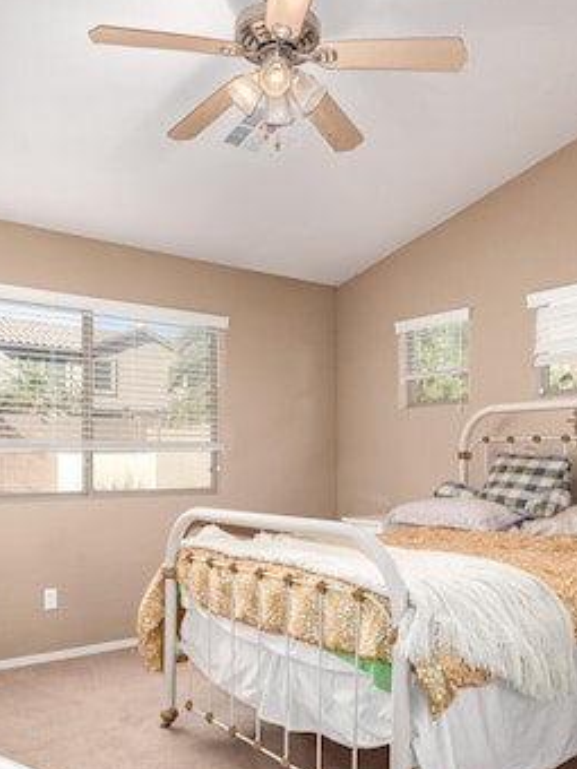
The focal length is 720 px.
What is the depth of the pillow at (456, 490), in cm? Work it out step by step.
Edges: (433, 490), (479, 490)
True size ≈ 25.3 cm
Size in the image = 479 - 433 = 46 px
Depth = focal length · true size / size in the image = 720 · 25.3 / 46 = 396.0 cm
